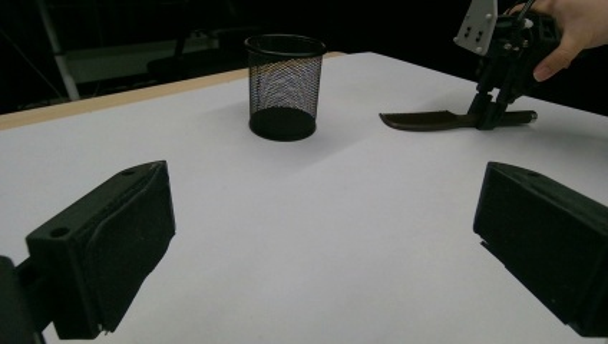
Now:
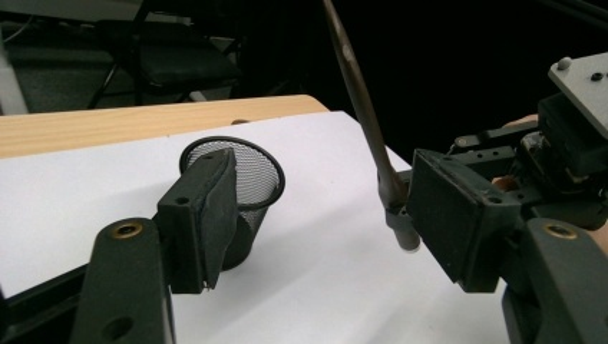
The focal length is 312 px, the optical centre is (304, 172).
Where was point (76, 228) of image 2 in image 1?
[180, 130]
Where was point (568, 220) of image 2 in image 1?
out of view
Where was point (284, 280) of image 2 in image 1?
[348, 142]
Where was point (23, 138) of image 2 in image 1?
[127, 102]
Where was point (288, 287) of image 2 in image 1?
[353, 145]
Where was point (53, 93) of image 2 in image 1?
hidden
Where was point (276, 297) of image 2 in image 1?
[343, 150]
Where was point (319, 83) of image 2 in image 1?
hidden
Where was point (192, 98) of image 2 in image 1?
hidden
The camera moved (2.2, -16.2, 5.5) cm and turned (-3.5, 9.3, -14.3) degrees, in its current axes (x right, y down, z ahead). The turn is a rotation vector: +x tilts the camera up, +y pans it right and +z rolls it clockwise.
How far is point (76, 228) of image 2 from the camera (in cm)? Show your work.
Match in image 1: (180, 130)
Lens distortion: small
Corrected for the turn = (180, 130) rotated by (3.5, -9.3, 14.3) degrees = (134, 67)
Shift in y = 67 - 228 = -161 px
Pixels from centre = 67 - 172 = -105 px
Depth = (focal length × move down - pixels from centre × move ahead) / shift = (312 × (-16.2) - (-105) × 5.5) / (-161) = (-5054.4 - (-577.5)) / (-161) = -4476.9 / (-161) = 27.8 cm
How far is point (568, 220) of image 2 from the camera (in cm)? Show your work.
Match in image 1: out of view, so can't triangulate
Estimated depth ≈ 17.8 cm
